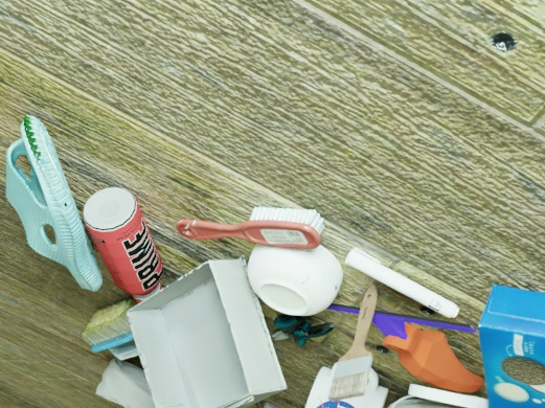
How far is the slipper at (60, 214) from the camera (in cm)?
106.6
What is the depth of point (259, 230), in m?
0.985
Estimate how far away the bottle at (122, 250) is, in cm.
111.5
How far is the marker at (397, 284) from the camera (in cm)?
100.4
